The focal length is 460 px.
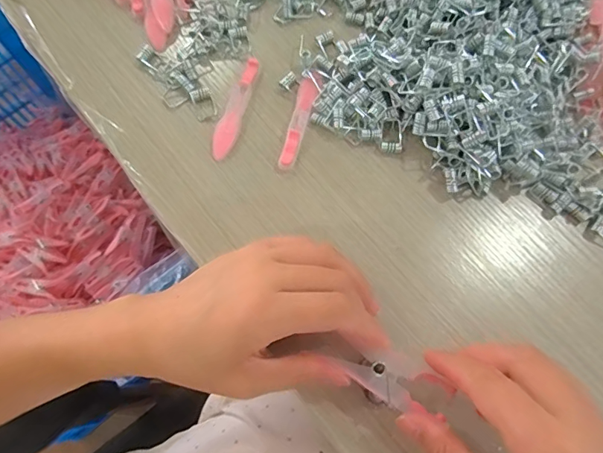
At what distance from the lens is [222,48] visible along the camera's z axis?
33.5 centimetres

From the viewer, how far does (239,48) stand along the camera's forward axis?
336 mm

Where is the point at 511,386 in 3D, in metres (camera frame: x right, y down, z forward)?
(0.086, 0.066, 0.187)

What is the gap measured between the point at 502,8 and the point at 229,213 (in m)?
0.238

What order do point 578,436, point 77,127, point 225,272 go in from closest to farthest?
point 578,436, point 225,272, point 77,127

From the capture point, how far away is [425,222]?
28.9 cm

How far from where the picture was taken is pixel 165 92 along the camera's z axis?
1.051 feet

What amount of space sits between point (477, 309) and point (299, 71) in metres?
0.199

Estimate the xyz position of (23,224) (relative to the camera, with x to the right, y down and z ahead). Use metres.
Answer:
(-0.440, -0.003, 0.721)

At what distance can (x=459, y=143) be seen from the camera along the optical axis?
0.283 m

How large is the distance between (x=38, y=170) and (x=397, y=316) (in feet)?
2.713

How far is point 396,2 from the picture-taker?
0.330m

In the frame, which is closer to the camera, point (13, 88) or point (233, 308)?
point (233, 308)

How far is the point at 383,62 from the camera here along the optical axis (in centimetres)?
30.7

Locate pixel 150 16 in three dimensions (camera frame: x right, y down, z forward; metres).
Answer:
(-0.112, -0.155, 0.338)

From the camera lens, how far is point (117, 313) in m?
0.251

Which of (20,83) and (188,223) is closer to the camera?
(188,223)

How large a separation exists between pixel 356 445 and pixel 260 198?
15.5 centimetres

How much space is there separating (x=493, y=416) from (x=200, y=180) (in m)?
0.214

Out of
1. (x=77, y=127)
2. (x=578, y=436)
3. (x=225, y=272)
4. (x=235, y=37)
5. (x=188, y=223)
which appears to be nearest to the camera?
(x=578, y=436)

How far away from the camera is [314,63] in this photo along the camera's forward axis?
0.324 metres

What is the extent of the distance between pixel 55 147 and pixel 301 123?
2.530 feet
